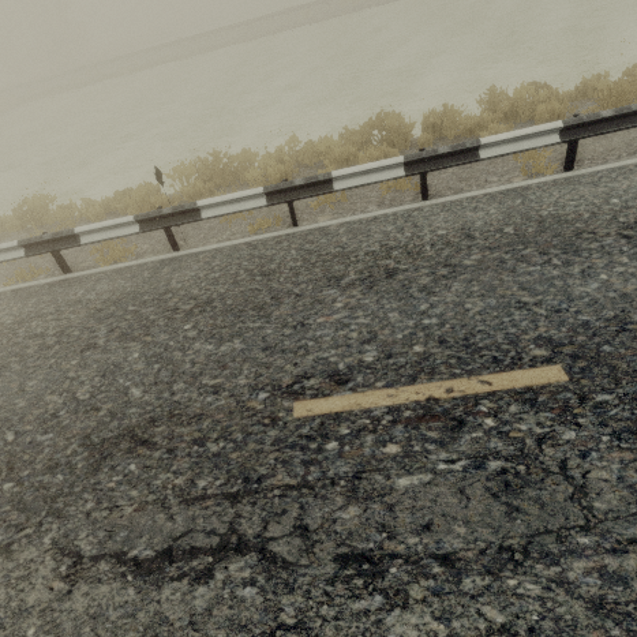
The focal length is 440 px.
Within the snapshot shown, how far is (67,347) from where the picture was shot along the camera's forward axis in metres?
5.21

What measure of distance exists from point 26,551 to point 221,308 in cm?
305

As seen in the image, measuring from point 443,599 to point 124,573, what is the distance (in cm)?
214

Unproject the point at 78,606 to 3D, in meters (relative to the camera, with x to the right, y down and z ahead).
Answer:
(-1.66, 1.98, 2.83)

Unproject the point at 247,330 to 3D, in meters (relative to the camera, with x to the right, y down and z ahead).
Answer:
(-0.81, 0.14, 4.84)

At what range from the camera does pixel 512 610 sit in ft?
8.30

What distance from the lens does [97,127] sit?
19961 mm

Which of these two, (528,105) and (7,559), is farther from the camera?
(528,105)

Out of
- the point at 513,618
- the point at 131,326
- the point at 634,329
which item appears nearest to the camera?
the point at 513,618

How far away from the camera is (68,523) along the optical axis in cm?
332

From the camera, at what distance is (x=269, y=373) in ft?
14.0

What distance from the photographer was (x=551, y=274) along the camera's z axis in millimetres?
4694

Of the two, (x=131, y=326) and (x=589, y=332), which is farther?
(x=131, y=326)

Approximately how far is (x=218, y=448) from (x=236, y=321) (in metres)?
1.74

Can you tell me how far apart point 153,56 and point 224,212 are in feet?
107

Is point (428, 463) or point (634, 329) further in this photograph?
point (634, 329)

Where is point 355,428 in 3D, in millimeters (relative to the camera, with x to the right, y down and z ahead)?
(285, 904, 3592)

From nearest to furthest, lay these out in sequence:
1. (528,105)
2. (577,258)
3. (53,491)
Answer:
(53,491)
(577,258)
(528,105)

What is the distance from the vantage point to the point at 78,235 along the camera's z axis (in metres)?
6.53

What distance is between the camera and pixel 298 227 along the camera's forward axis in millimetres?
6835

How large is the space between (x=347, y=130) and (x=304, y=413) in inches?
298

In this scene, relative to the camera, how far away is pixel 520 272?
482 cm

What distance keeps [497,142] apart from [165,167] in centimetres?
1027
